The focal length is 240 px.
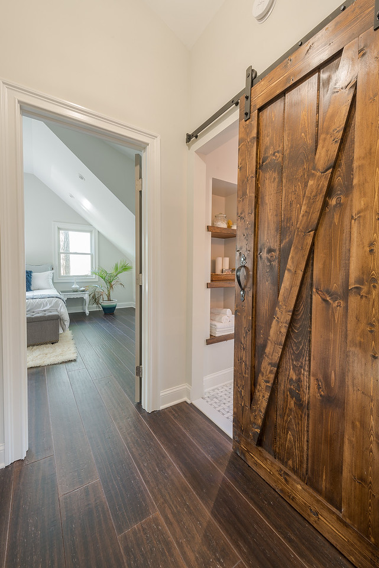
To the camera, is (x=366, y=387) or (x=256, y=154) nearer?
(x=366, y=387)

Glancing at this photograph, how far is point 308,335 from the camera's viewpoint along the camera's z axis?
106 cm

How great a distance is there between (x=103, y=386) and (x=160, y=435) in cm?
90

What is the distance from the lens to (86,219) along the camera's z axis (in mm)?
5949

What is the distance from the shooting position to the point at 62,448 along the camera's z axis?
1.48 m

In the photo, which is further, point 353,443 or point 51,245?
point 51,245

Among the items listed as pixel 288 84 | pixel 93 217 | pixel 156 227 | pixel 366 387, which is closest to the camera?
pixel 366 387

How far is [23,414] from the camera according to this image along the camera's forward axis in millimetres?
1377

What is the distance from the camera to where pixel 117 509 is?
43.4 inches

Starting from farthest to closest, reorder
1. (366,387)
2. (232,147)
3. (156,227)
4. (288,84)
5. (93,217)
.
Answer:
1. (93,217)
2. (232,147)
3. (156,227)
4. (288,84)
5. (366,387)

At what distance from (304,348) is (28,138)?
16.7ft

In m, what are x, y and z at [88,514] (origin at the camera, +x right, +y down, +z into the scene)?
(-0.46, 1.05, 1.08)

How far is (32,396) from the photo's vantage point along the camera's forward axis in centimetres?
206

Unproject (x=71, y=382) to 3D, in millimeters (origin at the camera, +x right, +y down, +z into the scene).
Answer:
(-1165, 970, 2320)

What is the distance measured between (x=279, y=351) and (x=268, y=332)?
0.12m

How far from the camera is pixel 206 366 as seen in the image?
2.27 m

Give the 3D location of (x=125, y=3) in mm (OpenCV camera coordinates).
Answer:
(-443, -1929, 1619)

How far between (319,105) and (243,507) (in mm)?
1840

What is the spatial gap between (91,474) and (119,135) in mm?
2103

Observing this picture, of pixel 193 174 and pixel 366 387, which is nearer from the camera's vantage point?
pixel 366 387

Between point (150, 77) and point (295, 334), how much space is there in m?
2.03

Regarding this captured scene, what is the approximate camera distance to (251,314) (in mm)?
1324

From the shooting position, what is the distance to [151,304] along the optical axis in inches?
71.7
